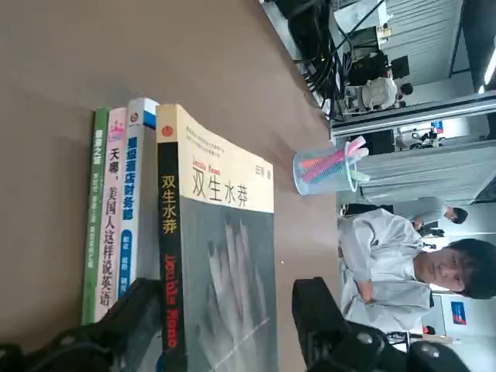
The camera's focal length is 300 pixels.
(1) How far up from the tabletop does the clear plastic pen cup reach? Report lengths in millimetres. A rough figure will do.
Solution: 92 mm.
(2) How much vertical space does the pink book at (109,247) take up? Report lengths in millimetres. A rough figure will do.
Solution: 28 mm.
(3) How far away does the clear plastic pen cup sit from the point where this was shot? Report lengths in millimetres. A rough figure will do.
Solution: 513 mm.
